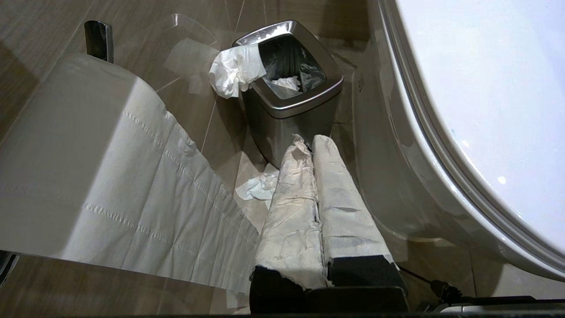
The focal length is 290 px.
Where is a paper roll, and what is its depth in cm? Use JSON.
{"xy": [88, 155], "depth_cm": 14.0}
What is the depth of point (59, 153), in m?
0.135
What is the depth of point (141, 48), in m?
0.304
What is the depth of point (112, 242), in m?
0.151
